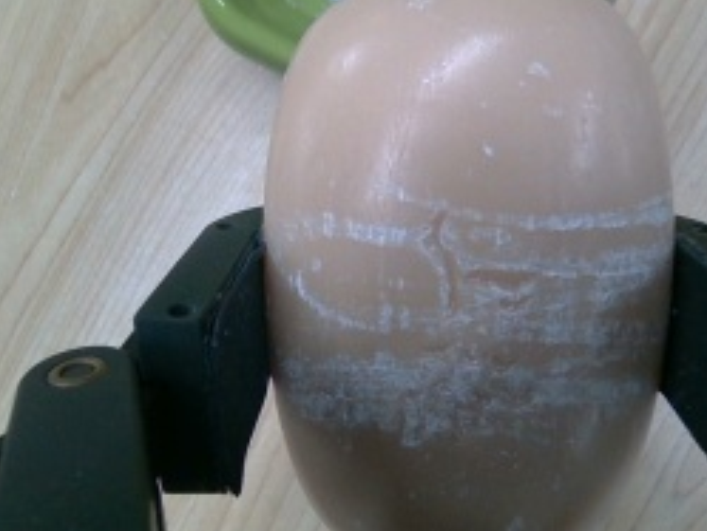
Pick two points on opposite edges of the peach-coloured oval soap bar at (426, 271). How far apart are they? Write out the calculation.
Real size ≈ 4.8 cm
Endpoints: (268, 271), (668, 271)
Apparent size = 668 - 268 = 400 px
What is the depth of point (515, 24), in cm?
6.7
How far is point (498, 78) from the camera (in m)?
0.065
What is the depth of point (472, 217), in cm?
6.6
